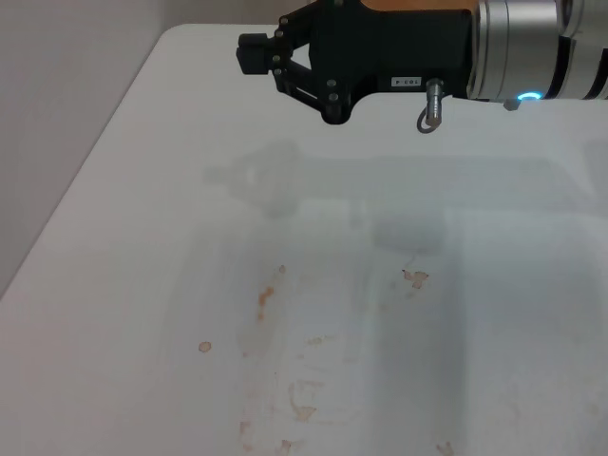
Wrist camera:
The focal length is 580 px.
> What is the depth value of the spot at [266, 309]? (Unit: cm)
41.0 centimeters
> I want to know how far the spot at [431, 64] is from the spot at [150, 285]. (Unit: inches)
10.0 inches
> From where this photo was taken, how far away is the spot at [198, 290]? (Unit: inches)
16.8 inches
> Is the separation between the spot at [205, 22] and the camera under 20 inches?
no
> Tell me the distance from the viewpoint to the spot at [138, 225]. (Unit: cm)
47.4 centimeters
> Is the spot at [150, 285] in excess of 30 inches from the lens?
no
